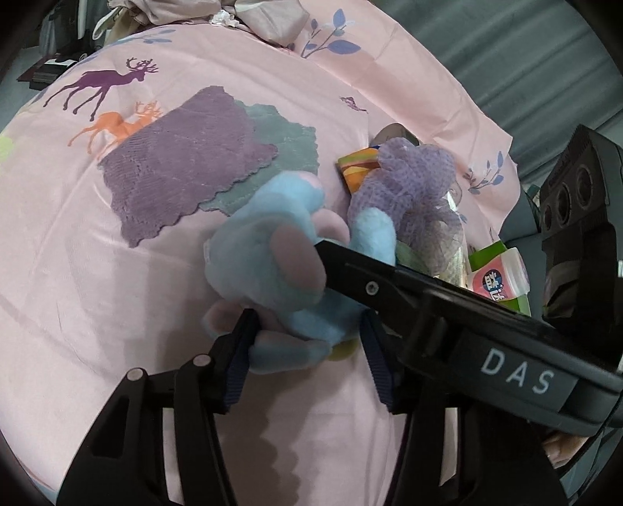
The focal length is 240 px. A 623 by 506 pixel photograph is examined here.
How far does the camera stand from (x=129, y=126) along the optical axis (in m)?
0.119

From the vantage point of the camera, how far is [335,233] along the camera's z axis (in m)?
0.165

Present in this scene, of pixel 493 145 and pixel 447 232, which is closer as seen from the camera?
pixel 447 232

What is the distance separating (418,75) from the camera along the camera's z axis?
39.2cm

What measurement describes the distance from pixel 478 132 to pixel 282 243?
72.9cm

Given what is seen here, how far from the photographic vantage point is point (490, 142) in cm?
50.1

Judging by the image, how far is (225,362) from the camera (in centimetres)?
7.4

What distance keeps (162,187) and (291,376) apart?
0.454 feet

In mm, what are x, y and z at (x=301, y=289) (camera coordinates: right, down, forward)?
(-4, 12, 83)

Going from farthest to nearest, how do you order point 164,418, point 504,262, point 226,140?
point 504,262 > point 226,140 > point 164,418

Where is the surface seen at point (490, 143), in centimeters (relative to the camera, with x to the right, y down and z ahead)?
(52.7, -32.9, 50.1)

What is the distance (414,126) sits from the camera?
19.33 inches

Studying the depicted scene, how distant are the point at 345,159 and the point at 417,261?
12.0 centimetres

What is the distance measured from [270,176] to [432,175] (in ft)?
0.425

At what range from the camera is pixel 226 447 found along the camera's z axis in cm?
8.8

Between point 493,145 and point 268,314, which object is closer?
point 268,314

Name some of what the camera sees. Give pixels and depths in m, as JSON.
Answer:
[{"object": "pink deer-print bedsheet", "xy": [117, 273], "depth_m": 0.093}]

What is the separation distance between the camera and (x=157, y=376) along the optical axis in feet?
0.217
